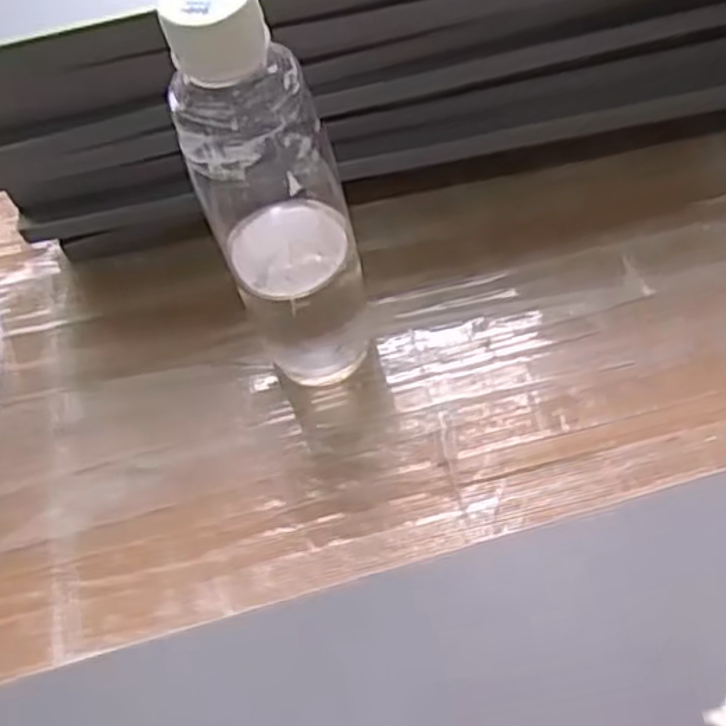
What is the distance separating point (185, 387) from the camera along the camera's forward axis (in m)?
0.445

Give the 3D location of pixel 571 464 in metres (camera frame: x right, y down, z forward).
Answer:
(0.095, 0.046, 0.386)

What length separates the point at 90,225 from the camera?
495 mm

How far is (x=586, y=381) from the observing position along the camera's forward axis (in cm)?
40.8

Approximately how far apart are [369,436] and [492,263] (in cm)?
12.0

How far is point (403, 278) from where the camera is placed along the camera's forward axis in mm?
461

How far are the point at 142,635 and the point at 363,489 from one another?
0.377ft

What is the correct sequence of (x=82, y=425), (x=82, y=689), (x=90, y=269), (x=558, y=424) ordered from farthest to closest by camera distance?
(x=90, y=269) → (x=82, y=425) → (x=558, y=424) → (x=82, y=689)

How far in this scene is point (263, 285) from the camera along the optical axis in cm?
37.6

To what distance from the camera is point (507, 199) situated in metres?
0.483

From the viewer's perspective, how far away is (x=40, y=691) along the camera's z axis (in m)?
0.354

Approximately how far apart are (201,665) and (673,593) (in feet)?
0.692

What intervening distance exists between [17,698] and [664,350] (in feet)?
1.069

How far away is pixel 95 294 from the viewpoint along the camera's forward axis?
18.96 inches

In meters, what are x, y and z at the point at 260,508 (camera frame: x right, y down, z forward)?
(-0.047, 0.067, 0.398)

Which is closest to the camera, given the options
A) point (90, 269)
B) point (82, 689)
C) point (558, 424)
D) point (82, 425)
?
point (82, 689)

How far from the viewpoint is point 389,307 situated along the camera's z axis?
450 mm

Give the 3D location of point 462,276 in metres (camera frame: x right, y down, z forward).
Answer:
(0.053, -0.045, 0.456)

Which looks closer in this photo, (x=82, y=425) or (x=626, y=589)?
(x=626, y=589)

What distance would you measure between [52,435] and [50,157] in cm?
14.3

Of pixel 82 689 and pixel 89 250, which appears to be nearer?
pixel 82 689

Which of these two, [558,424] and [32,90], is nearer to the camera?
[558,424]

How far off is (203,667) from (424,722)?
99mm
